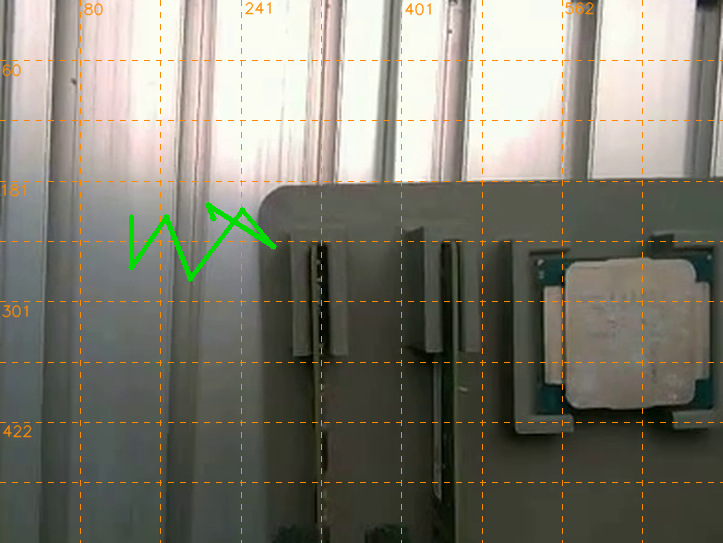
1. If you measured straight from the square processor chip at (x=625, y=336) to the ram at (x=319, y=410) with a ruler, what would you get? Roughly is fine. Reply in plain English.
Estimated: 4 inches.
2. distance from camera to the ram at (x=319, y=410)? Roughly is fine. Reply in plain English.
I'd estimate 8 inches.
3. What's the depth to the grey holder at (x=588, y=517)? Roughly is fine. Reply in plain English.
Depth: 9 inches.
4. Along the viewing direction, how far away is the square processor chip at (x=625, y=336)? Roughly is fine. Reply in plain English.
9 inches or so.
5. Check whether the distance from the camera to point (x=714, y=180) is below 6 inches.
No.
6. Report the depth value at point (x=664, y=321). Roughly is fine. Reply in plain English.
I'd estimate 9 inches.
